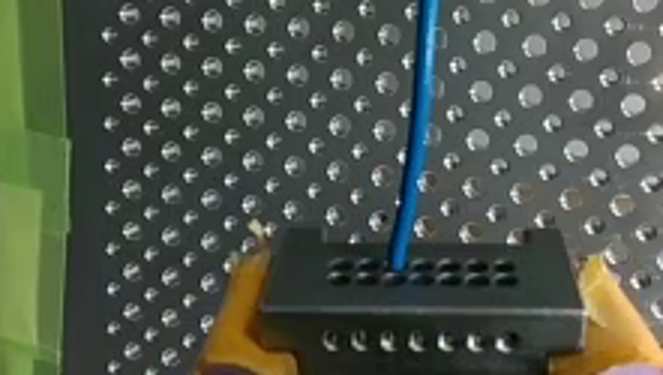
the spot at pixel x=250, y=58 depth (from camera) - 0.393 m.
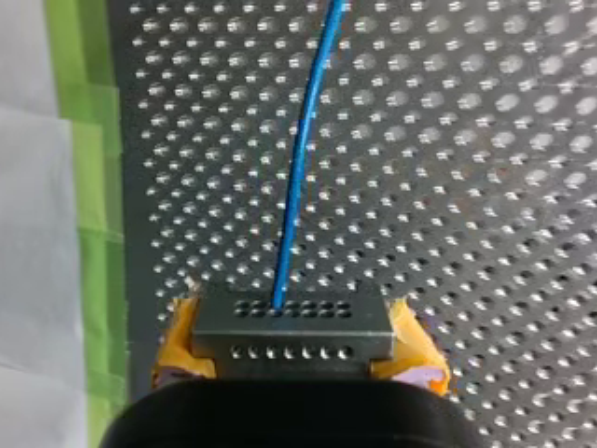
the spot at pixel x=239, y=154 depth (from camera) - 0.375 m.
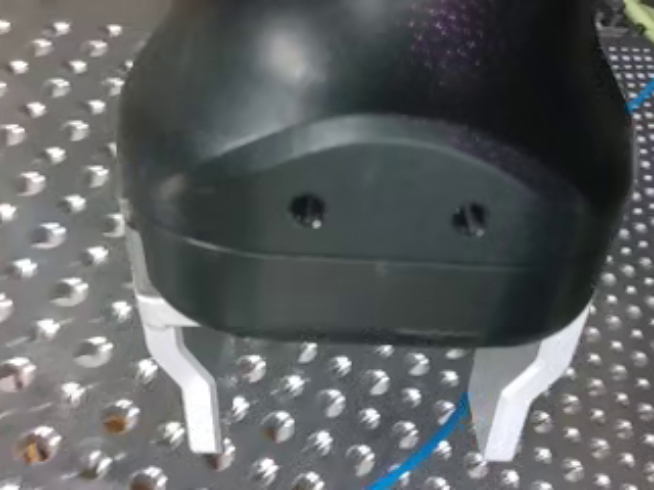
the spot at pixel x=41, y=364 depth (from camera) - 0.173 m.
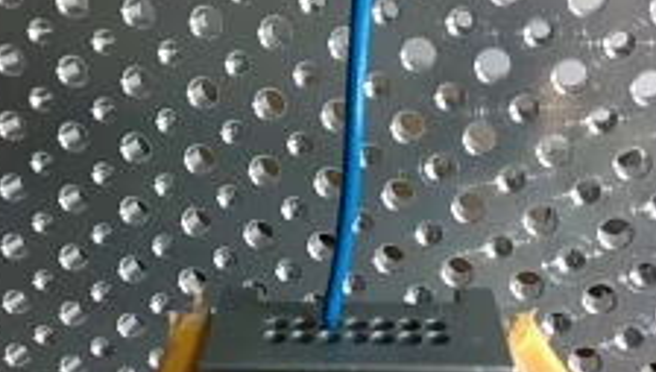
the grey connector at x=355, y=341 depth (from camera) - 0.120 m.
